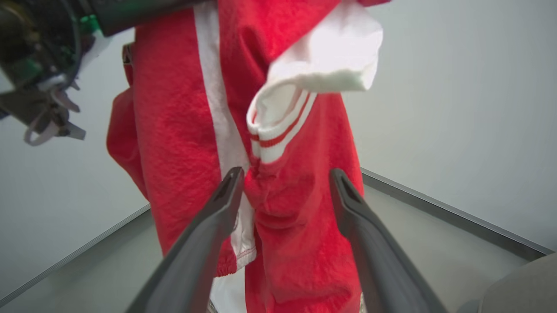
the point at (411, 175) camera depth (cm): 60.3
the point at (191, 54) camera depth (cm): 10.0
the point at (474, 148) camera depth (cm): 47.7
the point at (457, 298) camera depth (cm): 46.3
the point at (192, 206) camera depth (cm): 11.3
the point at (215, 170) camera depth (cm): 11.4
